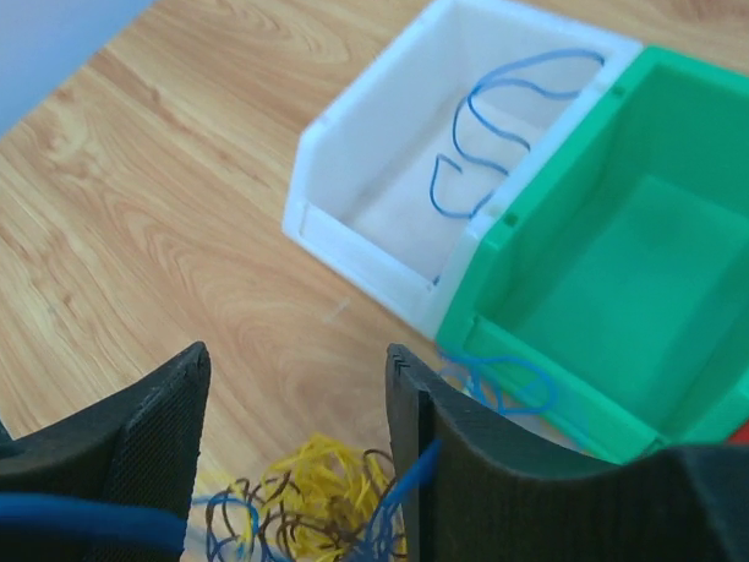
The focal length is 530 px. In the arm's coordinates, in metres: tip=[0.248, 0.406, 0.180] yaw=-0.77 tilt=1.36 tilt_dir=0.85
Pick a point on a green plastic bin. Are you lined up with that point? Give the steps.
Green plastic bin: pixel (654, 281)
Spot straight below the gripper: (383, 460)
Offset right in the picture: about 0.158 m
Offset up in the picture: about 0.088 m
Picture right, in the arm's axes = (cos(yaw), sin(yaw)) = (cos(-0.77), sin(-0.77)) = (0.718, -0.696)
Picture up, in the arm's axes = (-sin(yaw), cos(yaw)) = (0.696, 0.718)
Move = offset right * picture right + offset up * picture up = 0.158 * (0.718, -0.696) + 0.088 * (0.696, 0.718) = (0.175, -0.047) m
Target = tip + move = (0.248, 0.406) + (0.175, -0.047) = (0.423, 0.359) m
Distance to move = sqrt(0.175^2 + (-0.047)^2) = 0.181 m
Lined up (within 0.02 m)? 0.181 >= 0.02, so no
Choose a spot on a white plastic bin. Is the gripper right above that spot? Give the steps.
White plastic bin: pixel (437, 53)
Spot straight below the gripper: (383, 460)
Offset right in the picture: about 0.057 m
Offset up in the picture: about 0.235 m
Picture right, in the arm's axes = (cos(yaw), sin(yaw)) = (cos(-0.77), sin(-0.77)) = (0.718, -0.696)
Picture up, in the arm's axes = (-sin(yaw), cos(yaw)) = (0.696, 0.718)
Move = offset right * picture right + offset up * picture up = 0.057 * (0.718, -0.696) + 0.235 * (0.696, 0.718) = (0.204, 0.129) m
Target = tip + move = (0.248, 0.406) + (0.204, 0.129) = (0.452, 0.535) m
Distance to move = sqrt(0.204^2 + 0.129^2) = 0.241 m
Lined up (within 0.02 m)? 0.241 >= 0.02, so no
